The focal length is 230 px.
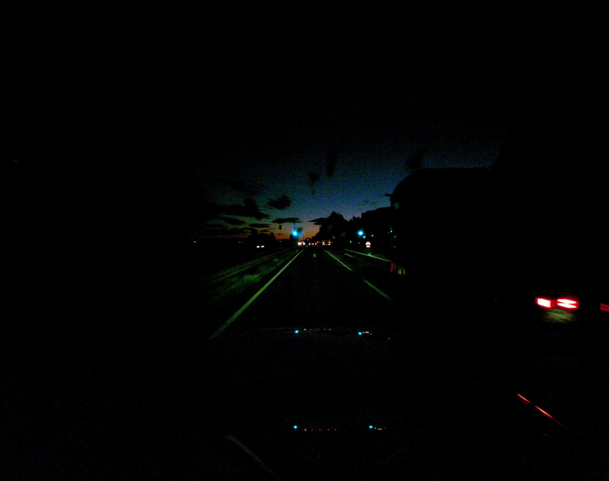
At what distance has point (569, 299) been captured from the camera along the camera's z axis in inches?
98.7

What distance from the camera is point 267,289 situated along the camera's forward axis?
7119 millimetres

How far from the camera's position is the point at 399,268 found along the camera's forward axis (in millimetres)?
7715

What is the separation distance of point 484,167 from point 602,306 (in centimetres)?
472

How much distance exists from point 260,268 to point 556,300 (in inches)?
355

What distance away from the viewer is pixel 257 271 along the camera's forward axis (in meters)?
9.76

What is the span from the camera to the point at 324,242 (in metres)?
63.9

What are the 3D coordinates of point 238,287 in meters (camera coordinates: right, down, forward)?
(-2.04, 1.37, 6.58)

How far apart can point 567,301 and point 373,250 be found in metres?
29.1

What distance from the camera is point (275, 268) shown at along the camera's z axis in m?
12.2

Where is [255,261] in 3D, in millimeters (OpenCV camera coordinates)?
(-2495, 1024, 10568)

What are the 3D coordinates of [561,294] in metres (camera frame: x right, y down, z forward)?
(2.90, 0.63, 2.62)

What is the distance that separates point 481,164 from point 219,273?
25.0 ft

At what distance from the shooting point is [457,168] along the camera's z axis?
598cm

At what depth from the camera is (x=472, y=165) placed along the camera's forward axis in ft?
19.7

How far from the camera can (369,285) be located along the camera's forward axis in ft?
25.0
